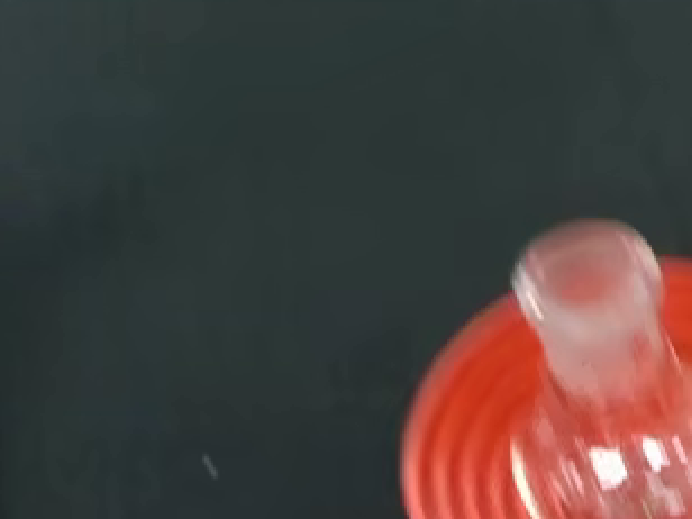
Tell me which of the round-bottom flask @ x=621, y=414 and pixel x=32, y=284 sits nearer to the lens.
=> The round-bottom flask @ x=621, y=414.
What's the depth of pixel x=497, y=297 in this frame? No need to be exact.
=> ~38 centimeters.
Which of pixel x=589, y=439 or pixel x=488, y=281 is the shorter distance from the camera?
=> Pixel x=589, y=439.
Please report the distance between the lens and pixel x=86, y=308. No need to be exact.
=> ~43 centimeters.
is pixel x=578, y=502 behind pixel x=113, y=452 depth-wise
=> No.
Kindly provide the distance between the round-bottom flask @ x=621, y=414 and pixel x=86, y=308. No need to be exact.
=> ~21 centimeters.
